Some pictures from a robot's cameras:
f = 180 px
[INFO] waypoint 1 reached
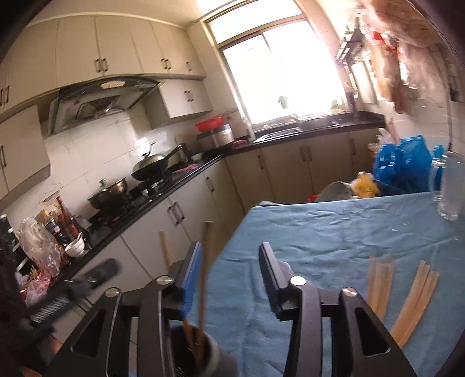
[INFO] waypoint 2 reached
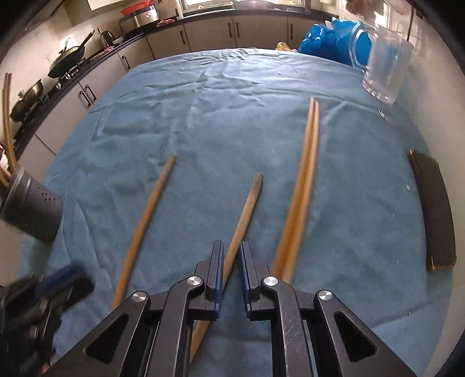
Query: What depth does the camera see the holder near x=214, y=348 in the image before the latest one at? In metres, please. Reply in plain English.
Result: Seen from the camera, the holder near x=214, y=348 in the image before the latest one lies at a depth of 0.14 m.
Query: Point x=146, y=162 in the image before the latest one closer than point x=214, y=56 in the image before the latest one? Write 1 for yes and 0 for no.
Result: 1
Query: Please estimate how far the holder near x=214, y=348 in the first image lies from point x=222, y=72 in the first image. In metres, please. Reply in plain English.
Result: Straight-line distance, the holder near x=214, y=348 in the first image to point x=222, y=72 in the first image: 2.23 m.
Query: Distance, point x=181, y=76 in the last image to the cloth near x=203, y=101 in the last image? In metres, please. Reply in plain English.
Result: Point x=181, y=76 in the last image and the cloth near x=203, y=101 in the last image are 0.12 m apart.
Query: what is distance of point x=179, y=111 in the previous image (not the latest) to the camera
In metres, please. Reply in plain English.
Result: The distance between the camera and point x=179, y=111 in the previous image (not the latest) comes out to 1.50 m.
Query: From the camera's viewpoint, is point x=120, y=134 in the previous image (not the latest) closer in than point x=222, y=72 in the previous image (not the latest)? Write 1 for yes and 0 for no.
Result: 1
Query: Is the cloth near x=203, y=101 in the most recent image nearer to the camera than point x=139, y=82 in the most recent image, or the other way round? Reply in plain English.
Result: Checking point x=139, y=82 in the most recent image against the cloth near x=203, y=101 in the most recent image, the one with less depth is the cloth near x=203, y=101 in the most recent image.
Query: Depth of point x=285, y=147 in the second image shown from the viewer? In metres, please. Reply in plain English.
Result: From where the picture was taken, point x=285, y=147 in the second image shown is about 0.17 m away.
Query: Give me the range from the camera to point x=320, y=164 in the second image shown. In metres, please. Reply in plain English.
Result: The camera is separated from point x=320, y=164 in the second image shown by 0.15 m.
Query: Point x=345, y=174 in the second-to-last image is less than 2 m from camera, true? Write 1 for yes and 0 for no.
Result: 1
